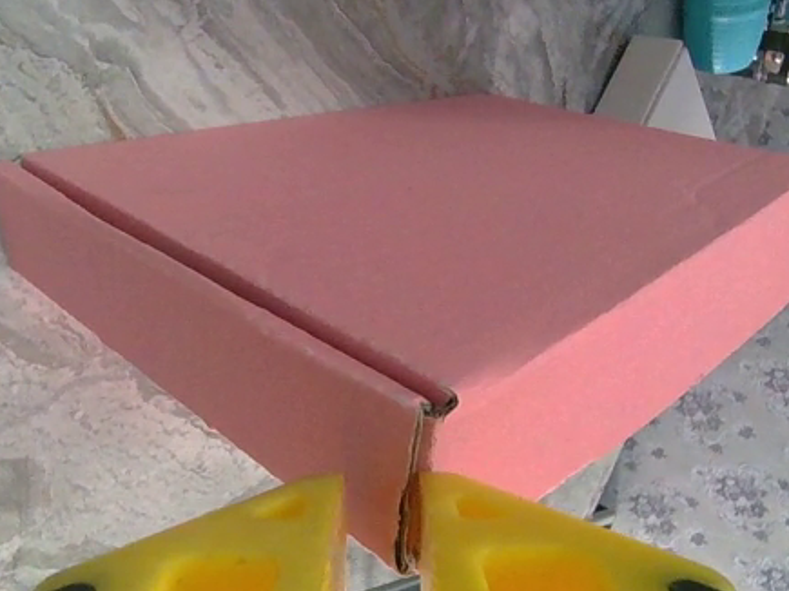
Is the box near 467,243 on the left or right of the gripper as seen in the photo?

Right.

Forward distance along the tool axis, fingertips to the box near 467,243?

5.4 cm.

